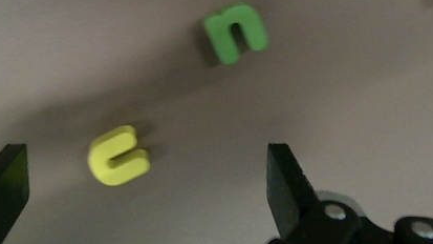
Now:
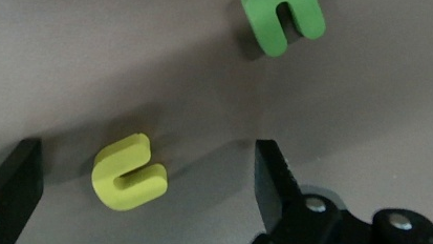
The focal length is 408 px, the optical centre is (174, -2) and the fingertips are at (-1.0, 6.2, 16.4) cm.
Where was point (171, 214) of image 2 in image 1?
[152, 188]
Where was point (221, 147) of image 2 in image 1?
[192, 135]
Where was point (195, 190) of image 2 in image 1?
[173, 170]
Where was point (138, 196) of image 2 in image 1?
[126, 173]
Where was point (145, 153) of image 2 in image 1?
[131, 140]
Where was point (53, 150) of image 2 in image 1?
[53, 133]
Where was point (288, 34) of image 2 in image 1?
[240, 47]
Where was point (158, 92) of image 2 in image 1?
[140, 91]
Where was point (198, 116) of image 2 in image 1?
[172, 110]
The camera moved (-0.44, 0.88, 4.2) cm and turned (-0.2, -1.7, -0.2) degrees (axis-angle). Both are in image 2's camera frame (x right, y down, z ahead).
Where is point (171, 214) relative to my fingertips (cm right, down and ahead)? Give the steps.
Match in image 1: (152, 188)
Lens distortion: small
Corrected for the turn = (152, 188) rotated by (0.2, 1.7, 0.2) degrees = (163, 186)
Disparity in y = 186 - 214 = -28 px
Pixels from centre = 186 - (-2) = 188 px
Depth = (focal length × move down - pixels from centre × move ahead) / disparity = (408 × 0.88 - 188 × 4.2) / (-28) = (359.04 - 789.6) / (-28) = -430.56 / (-28) = 15.4 cm
Right of the camera = (x - centre x) × depth / focal length = (171 - 174) × 15.4 / 408 = -0.1 cm
Down from the camera = (y - centre y) × depth / focal length = (214 - (-2)) × 15.4 / 408 = 8.2 cm
Offset = (right, down, depth) - fingertips = (-0.1, 8.2, 15.4) - (-1.0, 6.2, 16.4) = (0.9, 2.0, -1.0) cm
Between the fingers? no
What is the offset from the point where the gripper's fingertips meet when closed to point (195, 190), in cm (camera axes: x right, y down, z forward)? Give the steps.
Match in image 1: (173, 170)
Lens distortion: small
Corrected for the turn = (173, 170) rotated by (0.2, 1.7, 0.2) degrees = (185, 168)
Disparity in y = 168 - 190 = -22 px
Pixels from centre = 168 - (-2) = 170 px
Depth = (focal length × move down - pixels from centre × move ahead) / disparity = (408 × 0.88 - 170 × 4.2) / (-22) = (359.04 - 714) / (-22) = -354.96 / (-22) = 16.1 cm
Right of the camera = (x - centre x) × depth / focal length = (195 - 174) × 16.1 / 408 = 0.8 cm
Down from the camera = (y - centre y) × depth / focal length = (190 - (-2)) × 16.1 / 408 = 7.6 cm
Offset = (right, down, depth) - fingertips = (0.8, 7.6, 16.1) - (-1.0, 6.2, 16.4) = (1.8, 1.4, -0.3) cm
Between the fingers? maybe
